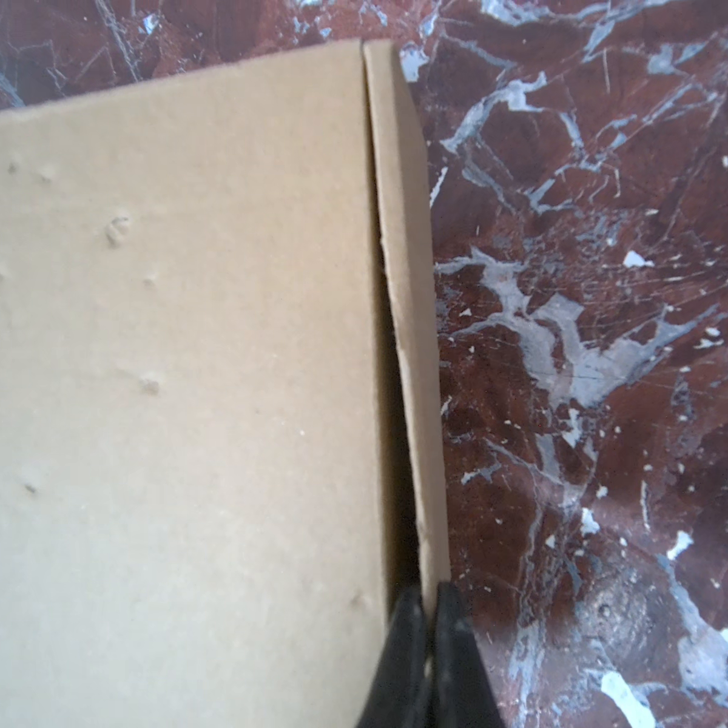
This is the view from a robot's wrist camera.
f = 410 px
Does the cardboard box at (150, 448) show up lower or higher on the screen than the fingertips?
higher
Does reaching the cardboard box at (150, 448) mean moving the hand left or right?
left
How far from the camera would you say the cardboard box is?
roughly 0.096 m
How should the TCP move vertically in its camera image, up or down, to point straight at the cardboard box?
up
